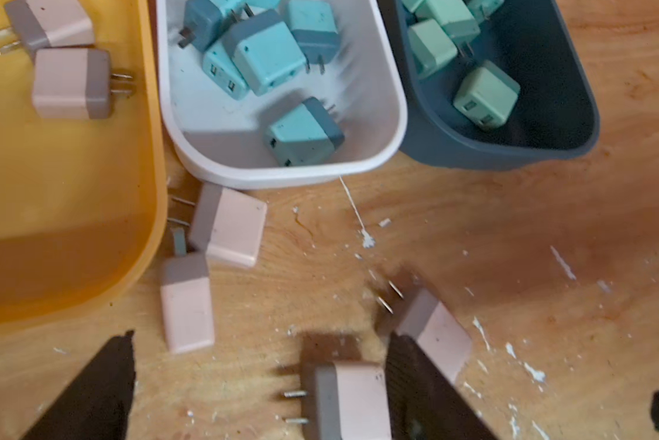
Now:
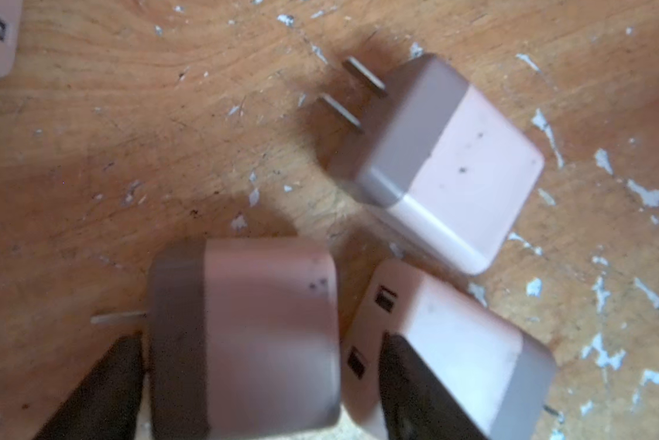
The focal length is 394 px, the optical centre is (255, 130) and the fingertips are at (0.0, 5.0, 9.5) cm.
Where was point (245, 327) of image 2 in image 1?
[352, 398]
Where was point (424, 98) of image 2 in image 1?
[419, 304]
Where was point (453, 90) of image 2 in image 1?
[432, 303]
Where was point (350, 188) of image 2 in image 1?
[386, 342]
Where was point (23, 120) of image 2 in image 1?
[248, 288]
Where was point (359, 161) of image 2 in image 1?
[391, 328]
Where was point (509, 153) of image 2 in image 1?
[456, 335]
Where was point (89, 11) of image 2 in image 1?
[277, 242]
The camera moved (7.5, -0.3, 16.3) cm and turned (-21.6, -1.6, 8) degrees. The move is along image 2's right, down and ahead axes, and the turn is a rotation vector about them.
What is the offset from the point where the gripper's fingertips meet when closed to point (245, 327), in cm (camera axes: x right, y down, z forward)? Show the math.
Same point in image 1: (352, 398)
Lens distortion: small
Without the rotation = (352, 398) rotated by (21.6, 1.6, -8) degrees = (370, 206)
Parallax in x = 370 - 245 = 125 px
Pixels from centre = 370 - 255 = 115 px
Depth = (focal length * move right - pixels from centre * move ahead) / parallax = (394 * 7.5 - 115 * 16.3) / 125 = (2955 - 1874.5) / 125 = 1080.5 / 125 = 8.6 cm
Right of the camera: about -0.2 cm
Down from the camera: about 4.0 cm
Offset = (right, down, depth) - fingertips = (-0.2, 4.0, 8.6) - (0.0, 5.0, 9.5) = (-0.2, -1.0, -0.9) cm
Between the fingers? maybe
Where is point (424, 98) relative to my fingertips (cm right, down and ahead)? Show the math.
Same point in image 1: (419, 304)
Lens distortion: small, but non-square pixels can throw off triangulation
Depth by eye: about 10.4 cm
Right of the camera = (x - centre x) * depth / focal length = (424 - 255) * 10.4 / 394 = 4.5 cm
Down from the camera = (y - centre y) * depth / focal length = (98 - 130) * 10.4 / 394 = -0.8 cm
Offset = (right, down, depth) - fingertips = (4.5, -0.8, 10.4) - (0.0, 5.0, 9.5) = (4.5, -5.8, 0.9) cm
Between the fingers? no
